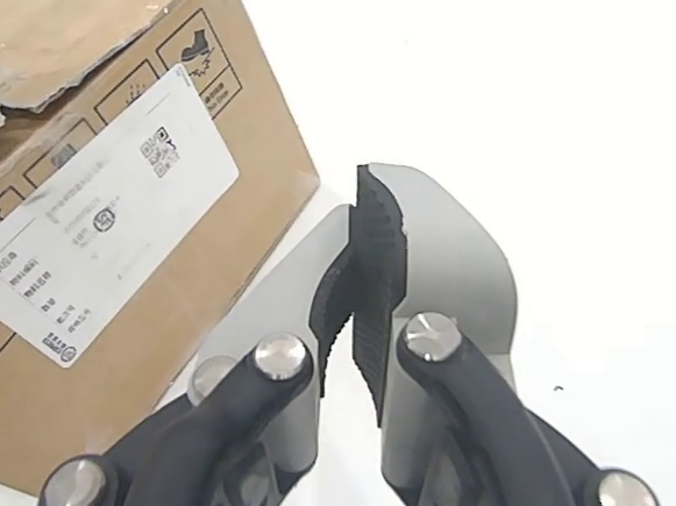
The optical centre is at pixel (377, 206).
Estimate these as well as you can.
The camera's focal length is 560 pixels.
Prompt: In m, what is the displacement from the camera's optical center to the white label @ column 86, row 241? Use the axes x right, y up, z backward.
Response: [-0.118, -0.014, -0.236]

